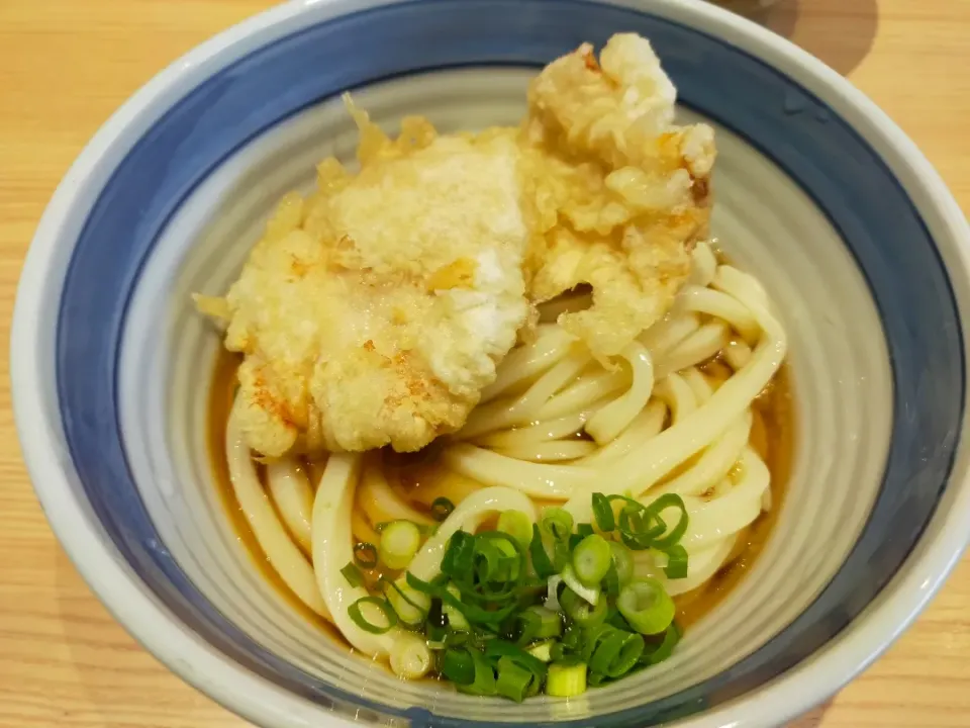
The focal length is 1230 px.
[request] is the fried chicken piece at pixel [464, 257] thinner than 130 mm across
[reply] yes
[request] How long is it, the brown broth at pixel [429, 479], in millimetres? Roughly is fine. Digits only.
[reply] 123
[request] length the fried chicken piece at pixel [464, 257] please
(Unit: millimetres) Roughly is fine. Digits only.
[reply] 107
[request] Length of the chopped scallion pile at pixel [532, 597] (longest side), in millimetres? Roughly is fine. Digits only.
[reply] 66
